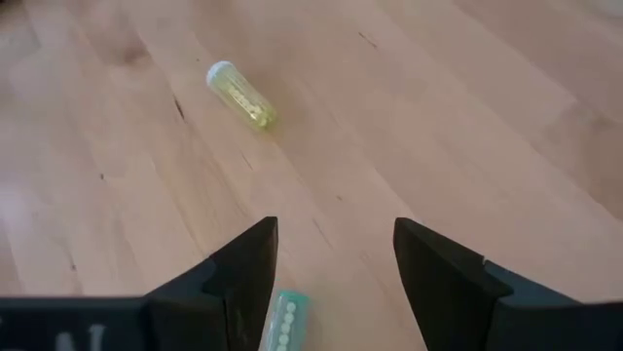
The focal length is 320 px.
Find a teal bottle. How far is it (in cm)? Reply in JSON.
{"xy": [283, 322], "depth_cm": 19.7}
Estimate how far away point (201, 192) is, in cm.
25.4
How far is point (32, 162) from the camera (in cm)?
29.8
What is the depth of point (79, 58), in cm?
32.6
